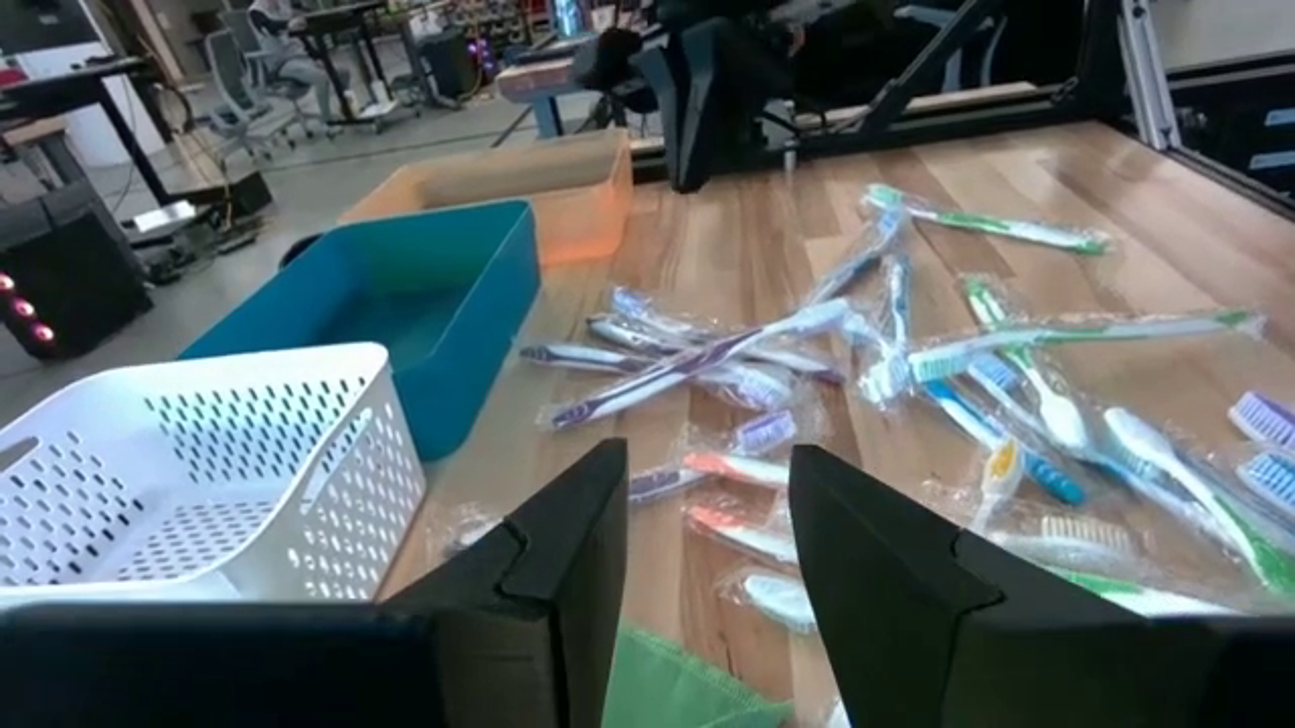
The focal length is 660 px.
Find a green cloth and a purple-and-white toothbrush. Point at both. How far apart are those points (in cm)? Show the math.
Green cloth: pixel (668, 690), depth ≈ 24.3 cm
Purple-and-white toothbrush: pixel (812, 320), depth ≈ 40.0 cm
Offset in the image plane ≈ 17.6 cm
Depth offset = 40.0 − 24.3 = 15.7 cm
Total distance = √(offset in the image plane² + depth offset²) = √(17.6² + 15.7²) = 23.6 cm
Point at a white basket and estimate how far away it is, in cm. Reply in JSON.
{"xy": [213, 476], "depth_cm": 38.2}
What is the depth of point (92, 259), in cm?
284.8
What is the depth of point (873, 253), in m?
0.49
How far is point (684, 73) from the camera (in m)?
0.34
